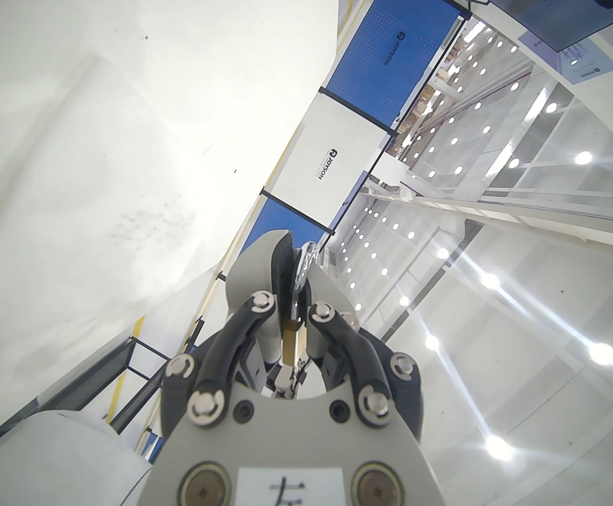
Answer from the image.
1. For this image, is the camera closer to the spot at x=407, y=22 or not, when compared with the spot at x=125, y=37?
No.
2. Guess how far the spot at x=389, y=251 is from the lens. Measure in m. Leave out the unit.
11.0
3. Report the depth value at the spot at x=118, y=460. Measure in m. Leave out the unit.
0.3
